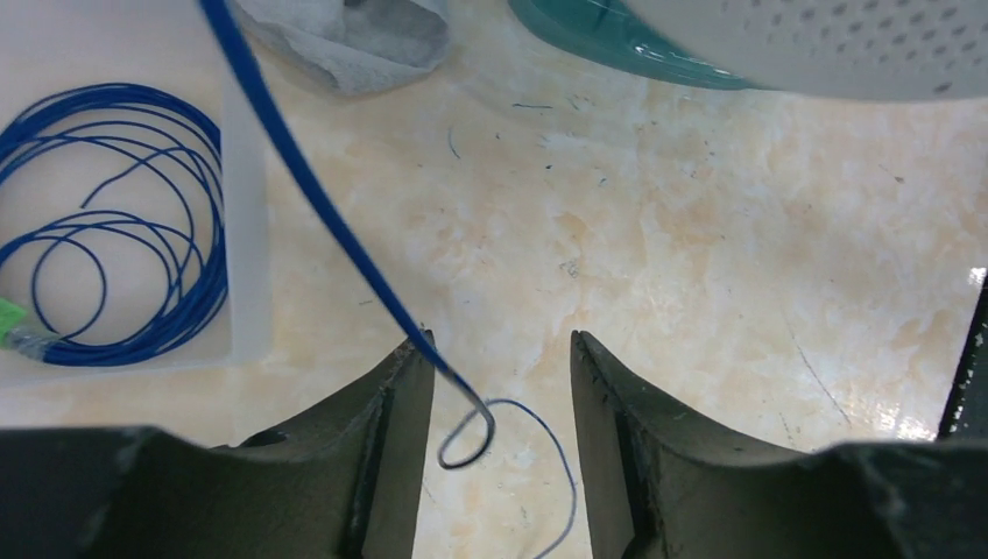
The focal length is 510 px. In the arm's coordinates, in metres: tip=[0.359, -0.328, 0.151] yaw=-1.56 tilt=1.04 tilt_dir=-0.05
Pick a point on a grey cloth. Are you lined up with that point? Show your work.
Grey cloth: at (368, 46)
Spot straight below the gripper: (476, 354)
Offset right in the image ~ -0.064 m
Offset up in the image ~ 0.170 m
Image right, in the arm's axes = (cos(yaw), sin(yaw)) = (cos(-1.56), sin(-1.56)) = (0.011, -1.000)
Image up, in the arm's axes = (-sin(yaw), cos(yaw)) = (1.000, 0.011)
Move = offset right * image right + offset up * image up = -0.064 * (0.011, -1.000) + 0.170 * (1.000, 0.011) = (0.169, 0.066) m
Target = tip + move = (0.359, -0.328) + (0.169, 0.066) = (0.528, -0.262) m
Distance to move = sqrt(0.169**2 + 0.066**2) = 0.181 m
Lined up (within 0.02 m)? 0.181 >= 0.02, so no
